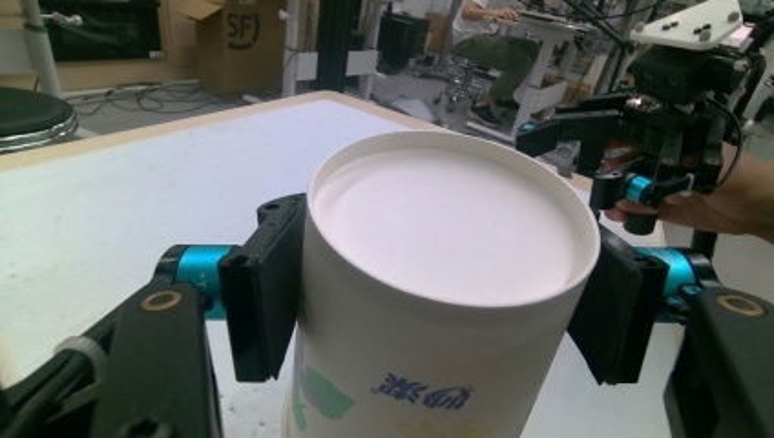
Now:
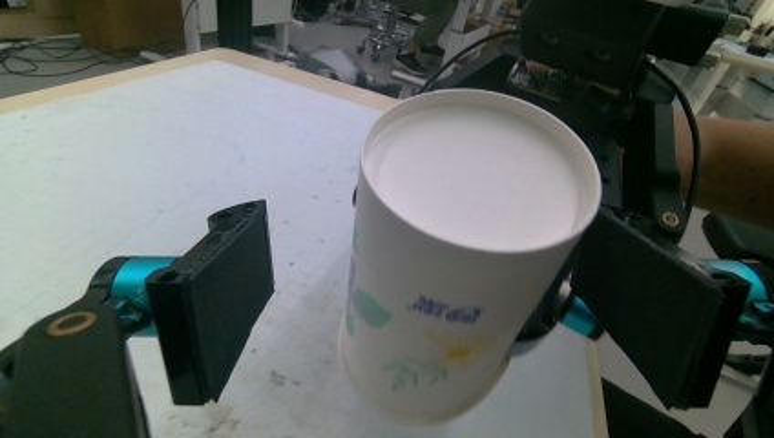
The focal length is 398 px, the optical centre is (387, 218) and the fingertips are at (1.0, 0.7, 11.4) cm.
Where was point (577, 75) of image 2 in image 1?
[667, 103]
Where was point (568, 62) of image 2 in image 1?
[658, 92]
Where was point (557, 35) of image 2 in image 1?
[651, 73]
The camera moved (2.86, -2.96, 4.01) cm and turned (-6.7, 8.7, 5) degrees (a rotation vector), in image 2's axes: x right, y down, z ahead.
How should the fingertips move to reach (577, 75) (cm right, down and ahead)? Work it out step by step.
In image 1: (667, 103)
Lens distortion: small
Without the rotation = (667, 103) rotated by (6.7, -8.7, -5) degrees = (582, 42)
Disparity in y = 42 − 75 = -33 px
Pixels from centre = 42 − 218 = -176 px
Depth = (focal length × move down − pixels from centre × move ahead) / disparity = (398 × (-2.96) − (-176) × 4.01) / (-33) = (-1178.08 − (-705.76)) / (-33) = -472.32 / (-33) = 14.3 cm
Right of the camera = (x − centre x) × depth / focal length = (577 − 387) × 14.3 / 398 = 6.8 cm
Down from the camera = (y − centre y) × depth / focal length = (75 − 218) × 14.3 / 398 = -5.1 cm
Offset = (right, down, depth) − fingertips = (6.8, -5.1, 14.3) − (1.0, 0.7, 11.4) = (5.8, -5.8, 2.9) cm
Between the fingers? no
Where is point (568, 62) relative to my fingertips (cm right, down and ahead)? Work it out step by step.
In image 1: (658, 92)
Lens distortion: small
Without the rotation = (658, 92) rotated by (6.7, -8.7, -5) degrees = (574, 32)
Disparity in y = 32 − 62 = -30 px
Pixels from centre = 32 − 218 = -186 px
Depth = (focal length × move down − pixels from centre × move ahead) / disparity = (398 × (-2.96) − (-186) × 4.01) / (-30) = (-1178.08 − (-745.86)) / (-30) = -432.22 / (-30) = 14.4 cm
Right of the camera = (x − centre x) × depth / focal length = (568 − 387) × 14.4 / 398 = 6.5 cm
Down from the camera = (y − centre y) × depth / focal length = (62 − 218) × 14.4 / 398 = -5.6 cm
Offset = (right, down, depth) − fingertips = (6.5, -5.6, 14.4) − (1.0, 0.7, 11.4) = (5.5, -6.3, 3.0) cm
Between the fingers? no
